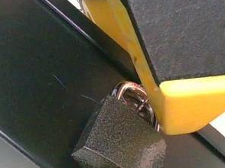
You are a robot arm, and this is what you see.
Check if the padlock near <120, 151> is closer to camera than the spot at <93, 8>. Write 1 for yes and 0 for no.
1

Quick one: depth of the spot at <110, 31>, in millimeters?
~161 millimeters

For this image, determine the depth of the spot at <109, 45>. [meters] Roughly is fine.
~0.15 meters

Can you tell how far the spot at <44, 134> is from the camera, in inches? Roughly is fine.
~4 inches

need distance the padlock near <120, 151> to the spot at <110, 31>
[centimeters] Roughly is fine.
~8 centimeters

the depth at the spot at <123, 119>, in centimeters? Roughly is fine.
~11 centimeters

